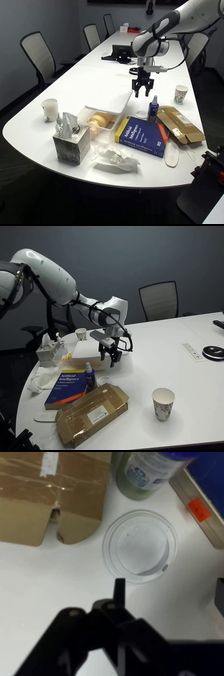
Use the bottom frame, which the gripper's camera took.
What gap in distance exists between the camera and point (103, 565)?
0.900 feet

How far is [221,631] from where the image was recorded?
297 millimetres

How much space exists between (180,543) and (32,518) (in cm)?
17.3

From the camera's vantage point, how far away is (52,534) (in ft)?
0.872

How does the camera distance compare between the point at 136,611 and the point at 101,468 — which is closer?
the point at 101,468

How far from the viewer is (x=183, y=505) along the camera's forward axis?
28.1 cm

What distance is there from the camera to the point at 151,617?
0.287 m

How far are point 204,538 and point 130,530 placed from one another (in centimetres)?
9.8

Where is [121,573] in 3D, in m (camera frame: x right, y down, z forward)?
(0.011, 0.012, 0.278)

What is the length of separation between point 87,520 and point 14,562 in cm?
10.5

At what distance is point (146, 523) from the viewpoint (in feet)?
0.903

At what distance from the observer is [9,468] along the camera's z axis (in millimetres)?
202

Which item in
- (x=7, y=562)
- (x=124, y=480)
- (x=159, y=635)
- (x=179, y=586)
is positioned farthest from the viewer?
(x=179, y=586)

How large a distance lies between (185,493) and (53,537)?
0.535 ft

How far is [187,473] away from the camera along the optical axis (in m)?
0.242

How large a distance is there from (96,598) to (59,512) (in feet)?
0.375

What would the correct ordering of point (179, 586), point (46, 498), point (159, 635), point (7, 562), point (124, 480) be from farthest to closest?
1. point (179, 586)
2. point (7, 562)
3. point (124, 480)
4. point (46, 498)
5. point (159, 635)

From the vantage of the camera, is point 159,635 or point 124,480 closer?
point 159,635

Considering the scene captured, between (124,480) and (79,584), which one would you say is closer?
(124,480)

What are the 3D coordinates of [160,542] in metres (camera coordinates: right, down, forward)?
(0.060, -0.026, 0.279)

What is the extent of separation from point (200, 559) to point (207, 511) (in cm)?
6.3

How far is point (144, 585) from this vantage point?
0.282 metres

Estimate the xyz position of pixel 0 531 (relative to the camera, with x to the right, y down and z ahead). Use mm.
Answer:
(-102, -30, 218)
